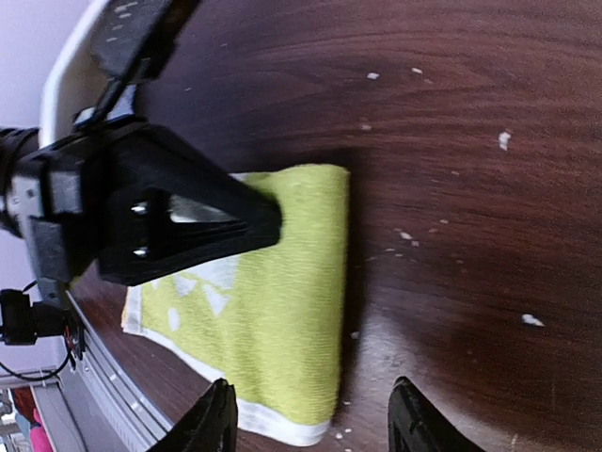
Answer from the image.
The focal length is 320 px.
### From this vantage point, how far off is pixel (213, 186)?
126 millimeters

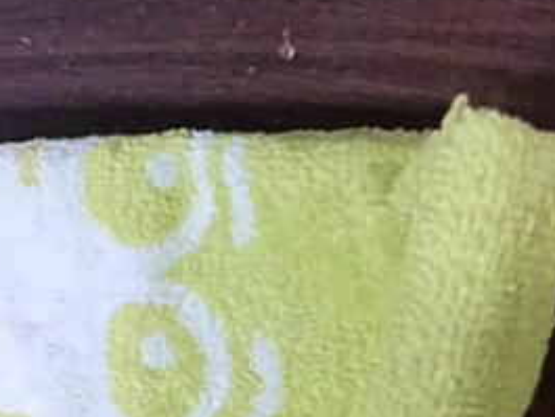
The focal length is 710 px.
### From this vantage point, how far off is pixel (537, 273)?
84 millimeters

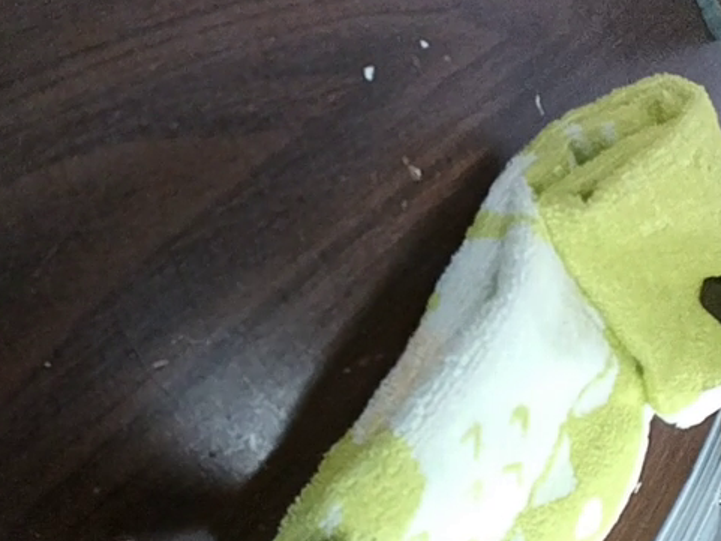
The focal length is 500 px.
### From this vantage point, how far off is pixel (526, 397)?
118 millimeters

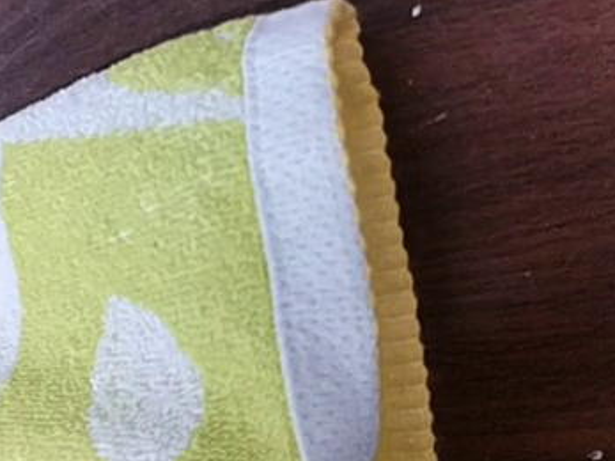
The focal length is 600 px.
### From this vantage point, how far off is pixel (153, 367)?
111 millimeters

